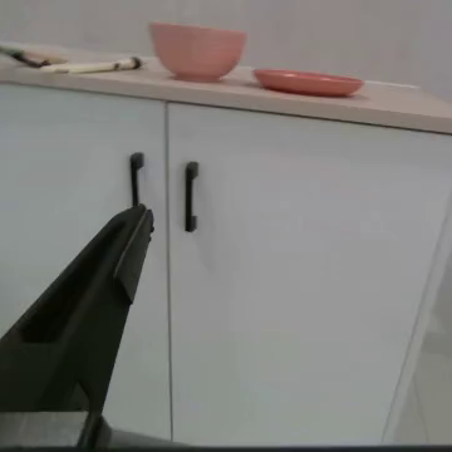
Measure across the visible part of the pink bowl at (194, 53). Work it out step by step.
Actual size ≈ 12.3 cm
Edges: (154, 49), (239, 58)
Size in pixels = √((239 − 154)² + (58 − 49)²) = 85 px
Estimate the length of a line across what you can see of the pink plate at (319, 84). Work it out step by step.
Actual size ≈ 14.6 cm
Edges: (257, 78), (358, 88)
Size in pixels = √((358 − 257)² + (88 − 78)²) = 101 px
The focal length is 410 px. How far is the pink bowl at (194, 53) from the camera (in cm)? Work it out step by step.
Depth = focal length × actual size ÷ size in pixels = 410 × 12.3 ÷ 85 = 59.3 cm
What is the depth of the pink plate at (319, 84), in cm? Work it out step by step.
Depth = focal length × actual size ÷ size in pixels = 410 × 14.6 ÷ 101 = 59.3 cm
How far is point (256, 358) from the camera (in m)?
0.686
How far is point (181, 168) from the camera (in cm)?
57.9
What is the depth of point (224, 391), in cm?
72.8
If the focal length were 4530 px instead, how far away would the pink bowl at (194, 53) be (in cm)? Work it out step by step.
Depth = focal length × actual size ÷ size in pixels = 4530 × 12.3 ÷ 85 = 655.5 cm
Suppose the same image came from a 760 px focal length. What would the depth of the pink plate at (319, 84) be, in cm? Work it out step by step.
Depth = focal length × actual size ÷ size in pixels = 760 × 14.6 ÷ 101 = 109.9 cm
